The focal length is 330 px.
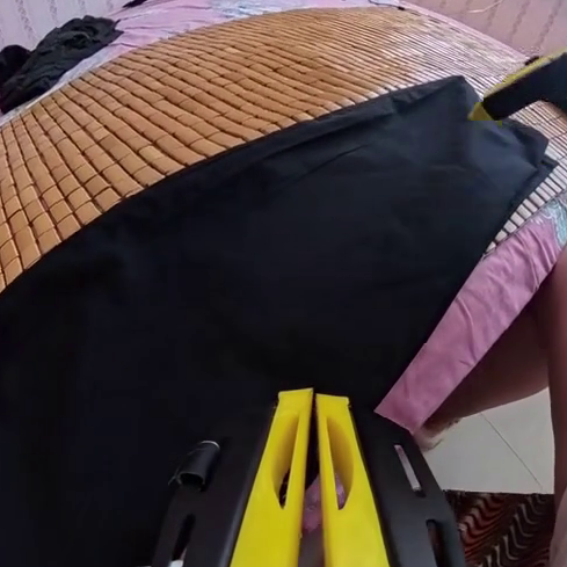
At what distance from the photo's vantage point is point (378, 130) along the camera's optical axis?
0.361 m

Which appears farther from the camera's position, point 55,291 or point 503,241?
point 503,241

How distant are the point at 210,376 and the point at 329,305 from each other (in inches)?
3.60

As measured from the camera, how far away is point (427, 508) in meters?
0.060

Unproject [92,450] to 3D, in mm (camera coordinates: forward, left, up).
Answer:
(165, 123, -92)

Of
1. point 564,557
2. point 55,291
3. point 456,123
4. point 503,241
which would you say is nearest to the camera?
point 564,557

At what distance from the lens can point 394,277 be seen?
0.236 meters

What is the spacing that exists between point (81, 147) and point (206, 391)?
0.394 meters

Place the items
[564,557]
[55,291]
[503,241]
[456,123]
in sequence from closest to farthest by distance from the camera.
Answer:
1. [564,557]
2. [55,291]
3. [503,241]
4. [456,123]

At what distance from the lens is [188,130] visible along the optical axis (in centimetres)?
38.5

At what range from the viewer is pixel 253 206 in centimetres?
27.5

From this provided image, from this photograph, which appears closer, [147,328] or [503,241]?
[147,328]

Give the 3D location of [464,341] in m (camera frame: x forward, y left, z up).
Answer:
(0.242, -0.149, -0.041)

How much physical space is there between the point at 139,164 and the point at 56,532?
351mm

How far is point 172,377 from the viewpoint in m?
0.193

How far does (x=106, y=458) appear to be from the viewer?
0.163m

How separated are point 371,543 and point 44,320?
0.266 metres

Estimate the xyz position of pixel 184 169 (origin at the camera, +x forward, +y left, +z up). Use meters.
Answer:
(0.309, 0.094, 0.112)

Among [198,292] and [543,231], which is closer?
[198,292]

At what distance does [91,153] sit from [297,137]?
25.6 centimetres

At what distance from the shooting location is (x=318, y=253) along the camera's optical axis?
0.247 metres

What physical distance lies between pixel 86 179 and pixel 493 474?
0.936 m

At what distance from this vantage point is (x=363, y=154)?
1.071 feet
